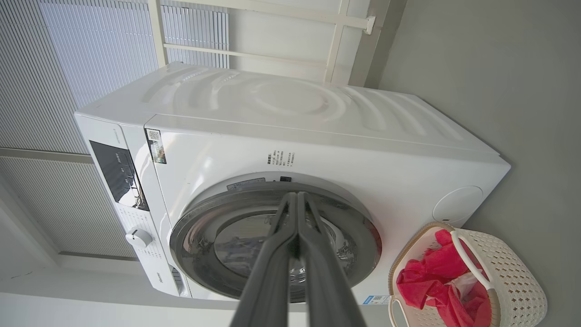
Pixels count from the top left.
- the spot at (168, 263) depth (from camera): 57 cm
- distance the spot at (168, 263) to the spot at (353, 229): 47 cm
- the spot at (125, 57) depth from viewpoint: 113 cm
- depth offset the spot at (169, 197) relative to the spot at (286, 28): -63 cm
